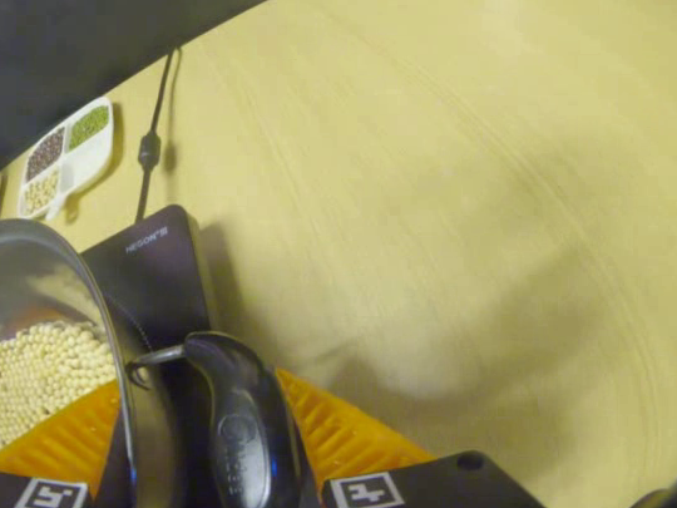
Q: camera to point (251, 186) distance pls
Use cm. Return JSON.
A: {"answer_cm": 29.5}
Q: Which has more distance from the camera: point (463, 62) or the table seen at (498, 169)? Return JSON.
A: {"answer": "point (463, 62)"}
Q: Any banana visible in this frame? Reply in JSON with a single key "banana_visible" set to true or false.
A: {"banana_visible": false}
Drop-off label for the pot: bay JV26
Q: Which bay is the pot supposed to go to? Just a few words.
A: Bay JV26
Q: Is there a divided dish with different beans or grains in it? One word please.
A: Yes
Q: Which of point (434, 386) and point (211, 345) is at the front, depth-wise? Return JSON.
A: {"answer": "point (211, 345)"}
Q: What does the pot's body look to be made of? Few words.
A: Shiny metal, likely stainless steel
